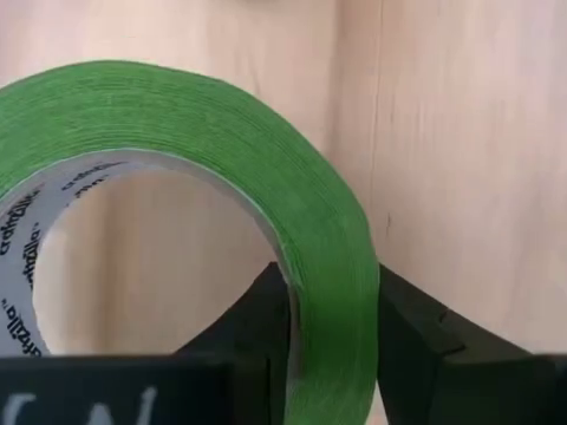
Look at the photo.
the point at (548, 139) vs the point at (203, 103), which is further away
point at (548, 139)

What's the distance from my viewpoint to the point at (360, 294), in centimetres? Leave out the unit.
9

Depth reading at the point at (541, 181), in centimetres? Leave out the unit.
13

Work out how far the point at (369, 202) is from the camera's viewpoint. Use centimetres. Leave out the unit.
13

